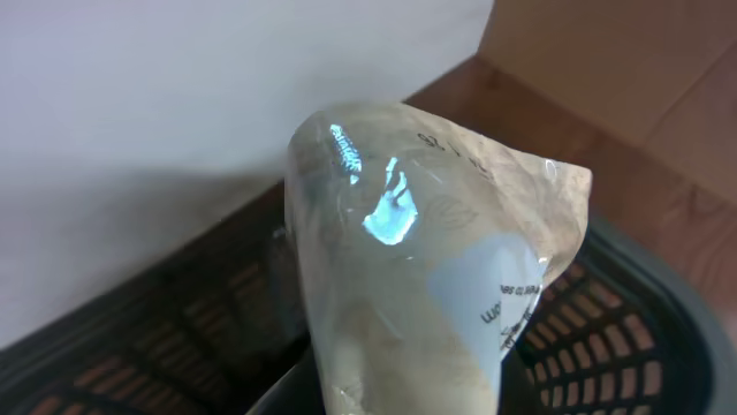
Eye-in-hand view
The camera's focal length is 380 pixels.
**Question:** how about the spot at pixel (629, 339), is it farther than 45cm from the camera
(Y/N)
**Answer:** N.

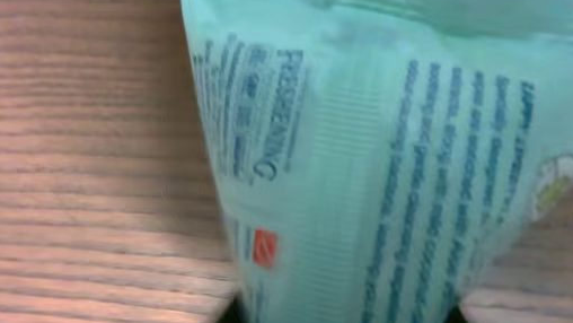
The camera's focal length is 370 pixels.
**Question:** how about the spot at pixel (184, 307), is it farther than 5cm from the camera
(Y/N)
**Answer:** Y.

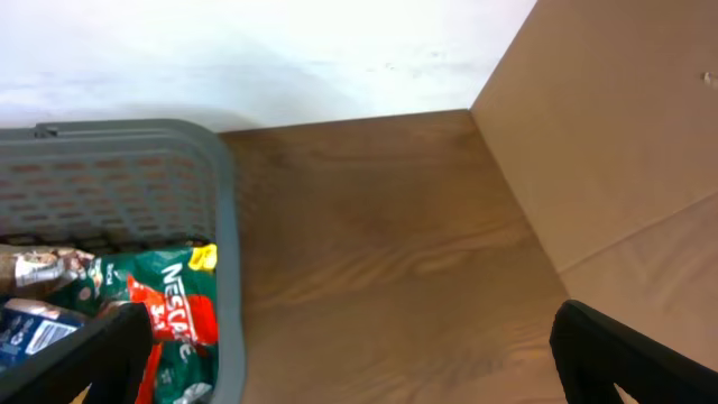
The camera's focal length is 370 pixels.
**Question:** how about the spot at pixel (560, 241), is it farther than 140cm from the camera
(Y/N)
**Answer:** N.

